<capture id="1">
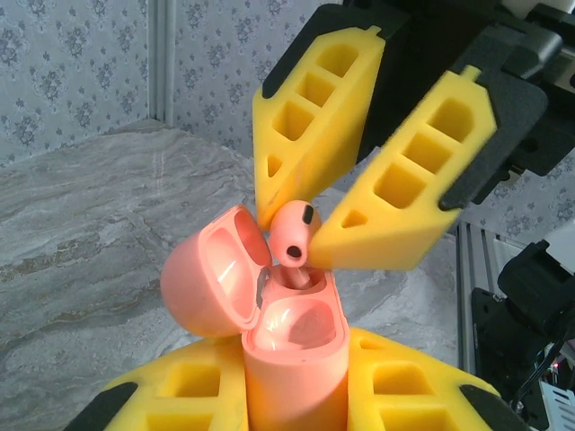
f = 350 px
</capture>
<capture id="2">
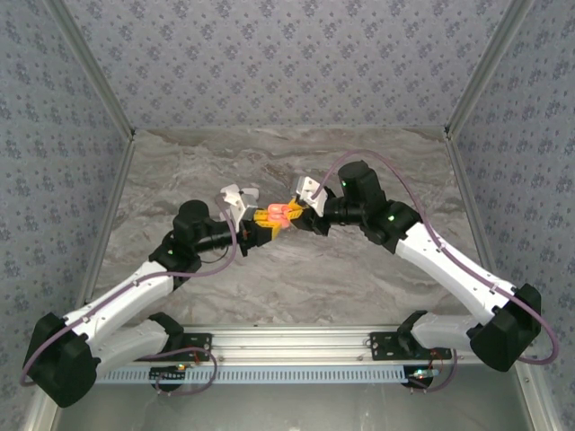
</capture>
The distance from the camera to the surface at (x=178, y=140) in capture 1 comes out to 29 inches.
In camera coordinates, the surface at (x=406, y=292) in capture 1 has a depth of 20 inches.
